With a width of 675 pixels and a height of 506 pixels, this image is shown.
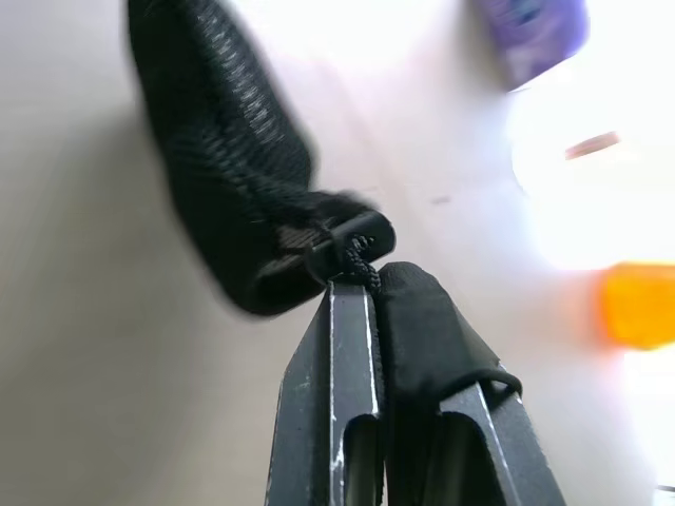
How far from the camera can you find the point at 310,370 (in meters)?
0.062

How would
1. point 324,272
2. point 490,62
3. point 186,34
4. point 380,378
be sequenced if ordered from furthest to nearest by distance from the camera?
point 490,62 > point 186,34 > point 324,272 > point 380,378

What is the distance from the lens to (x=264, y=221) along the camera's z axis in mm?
104

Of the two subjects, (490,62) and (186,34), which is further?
(490,62)

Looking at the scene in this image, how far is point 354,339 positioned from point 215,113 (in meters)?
0.082

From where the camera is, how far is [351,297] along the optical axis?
0.074m

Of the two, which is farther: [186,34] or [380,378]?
[186,34]

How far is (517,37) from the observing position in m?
0.390

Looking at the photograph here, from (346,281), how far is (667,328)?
1.439 feet

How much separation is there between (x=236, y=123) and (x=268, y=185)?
2.1 cm

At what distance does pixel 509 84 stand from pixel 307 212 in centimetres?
38.8

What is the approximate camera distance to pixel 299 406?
0.058 m

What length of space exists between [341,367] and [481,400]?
2.0 centimetres

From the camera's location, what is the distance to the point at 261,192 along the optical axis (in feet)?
0.349

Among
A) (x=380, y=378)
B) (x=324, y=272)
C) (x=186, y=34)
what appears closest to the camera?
(x=380, y=378)

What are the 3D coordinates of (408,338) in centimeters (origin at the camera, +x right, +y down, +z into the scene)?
(1.2, 1.3, 6.4)

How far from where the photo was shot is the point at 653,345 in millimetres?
394

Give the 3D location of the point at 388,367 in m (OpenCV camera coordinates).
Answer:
(0.008, 0.017, 0.061)

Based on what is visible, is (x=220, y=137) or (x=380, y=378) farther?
(x=220, y=137)

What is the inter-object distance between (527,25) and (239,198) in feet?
1.294

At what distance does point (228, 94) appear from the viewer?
117 millimetres

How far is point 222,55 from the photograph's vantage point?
0.121 metres

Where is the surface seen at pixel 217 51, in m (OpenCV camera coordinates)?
(-0.033, -0.059, 0.121)
